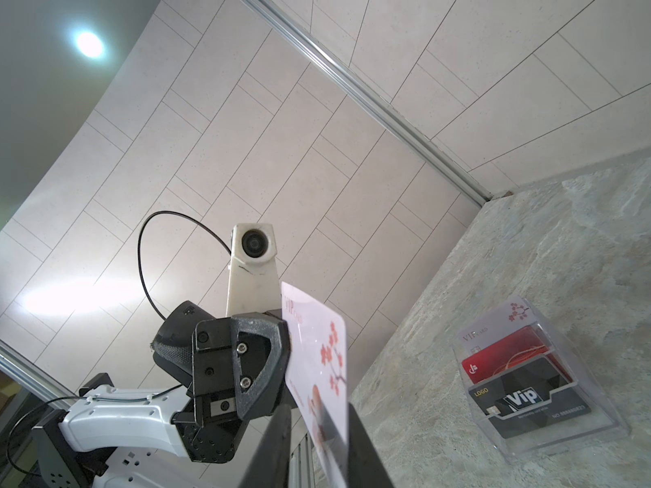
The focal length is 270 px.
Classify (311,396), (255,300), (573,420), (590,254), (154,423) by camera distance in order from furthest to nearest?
(590,254)
(154,423)
(573,420)
(255,300)
(311,396)

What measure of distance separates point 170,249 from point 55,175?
0.337 m

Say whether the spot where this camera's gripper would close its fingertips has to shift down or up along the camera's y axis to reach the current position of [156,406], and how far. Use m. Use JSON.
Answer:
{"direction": "down", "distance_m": 0.116}

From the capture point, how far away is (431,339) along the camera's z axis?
0.525 metres

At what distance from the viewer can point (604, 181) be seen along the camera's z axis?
43.4 cm

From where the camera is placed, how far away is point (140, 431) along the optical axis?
0.286 meters

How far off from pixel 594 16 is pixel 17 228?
3.816 ft

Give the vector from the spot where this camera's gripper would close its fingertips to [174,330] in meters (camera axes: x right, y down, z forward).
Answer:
(-0.141, 0.022, 0.163)

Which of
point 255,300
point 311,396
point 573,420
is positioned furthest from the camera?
point 573,420

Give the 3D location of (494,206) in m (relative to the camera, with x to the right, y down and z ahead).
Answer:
(0.384, -0.076, 0.656)

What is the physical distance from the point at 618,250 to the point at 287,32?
78.0 cm

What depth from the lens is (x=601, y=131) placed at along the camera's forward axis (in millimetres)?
457

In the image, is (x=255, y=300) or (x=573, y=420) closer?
(x=255, y=300)

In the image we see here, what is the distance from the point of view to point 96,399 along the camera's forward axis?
314 millimetres

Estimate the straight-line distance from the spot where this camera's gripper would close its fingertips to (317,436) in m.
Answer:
0.008

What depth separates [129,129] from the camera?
698mm

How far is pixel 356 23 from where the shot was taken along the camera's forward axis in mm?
608

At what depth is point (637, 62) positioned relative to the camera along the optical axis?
0.374 meters

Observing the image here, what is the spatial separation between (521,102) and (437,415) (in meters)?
0.501

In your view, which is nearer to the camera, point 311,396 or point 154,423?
point 311,396

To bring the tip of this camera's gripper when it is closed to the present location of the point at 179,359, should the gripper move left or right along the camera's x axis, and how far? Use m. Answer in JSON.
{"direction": "left", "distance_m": 0.136}

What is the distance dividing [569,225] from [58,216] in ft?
3.520

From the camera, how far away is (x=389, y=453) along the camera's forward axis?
0.422 m

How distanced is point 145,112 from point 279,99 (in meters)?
0.346

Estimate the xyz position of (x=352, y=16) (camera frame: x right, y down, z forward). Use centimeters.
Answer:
(5.4, -43.5, 60.2)

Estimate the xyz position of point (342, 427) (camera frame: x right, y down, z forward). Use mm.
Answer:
(5, 48, 73)

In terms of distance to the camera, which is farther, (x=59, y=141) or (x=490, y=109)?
(x=59, y=141)
